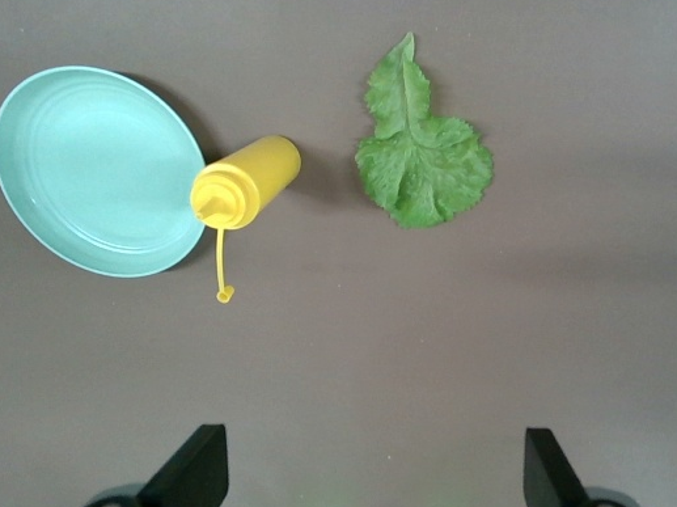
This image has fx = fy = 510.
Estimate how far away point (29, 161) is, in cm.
47.4
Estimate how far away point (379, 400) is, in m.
0.58
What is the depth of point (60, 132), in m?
0.47
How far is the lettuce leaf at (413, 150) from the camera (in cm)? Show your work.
Physical size ≈ 14.3 cm
Edges: (368, 82), (455, 213)
Size in pixels = √((455 − 368)² + (213 − 82)²) = 157 px
Depth = focal length × physical size / size in pixels = 510 × 14.3 / 157 = 46.5 cm
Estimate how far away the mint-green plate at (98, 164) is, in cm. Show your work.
Physical size ≈ 19.5 cm
Edges: (95, 271), (99, 69)
Size in pixels = √((99 − 95)² + (271 − 69)²) = 202 px
Depth = focal length × physical size / size in pixels = 510 × 19.5 / 202 = 49.2 cm
